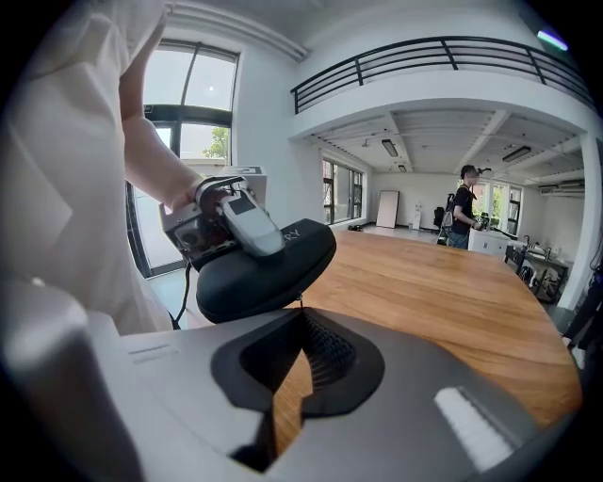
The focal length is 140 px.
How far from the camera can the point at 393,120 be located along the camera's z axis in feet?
5.571

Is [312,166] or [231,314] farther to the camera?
[312,166]

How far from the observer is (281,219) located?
110.36 inches

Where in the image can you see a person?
[464, 205]

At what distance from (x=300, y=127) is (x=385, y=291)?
2948mm

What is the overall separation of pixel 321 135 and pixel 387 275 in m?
3.517

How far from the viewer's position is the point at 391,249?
58.5 cm

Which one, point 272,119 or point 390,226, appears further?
point 390,226

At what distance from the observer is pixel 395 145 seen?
2.634m

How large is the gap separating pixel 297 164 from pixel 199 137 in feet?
6.226

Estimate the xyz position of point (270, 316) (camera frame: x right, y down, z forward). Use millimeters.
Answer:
(-22, 52, 87)

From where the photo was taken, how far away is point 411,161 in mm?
3530

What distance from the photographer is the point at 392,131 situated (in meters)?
2.106

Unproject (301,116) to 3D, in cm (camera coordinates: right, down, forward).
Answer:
(-4.7, -229.1, 217.3)

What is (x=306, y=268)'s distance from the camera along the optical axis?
11.4cm

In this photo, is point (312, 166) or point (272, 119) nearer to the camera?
point (272, 119)

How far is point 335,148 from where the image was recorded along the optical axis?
3431 mm

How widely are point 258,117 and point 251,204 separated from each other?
2885mm
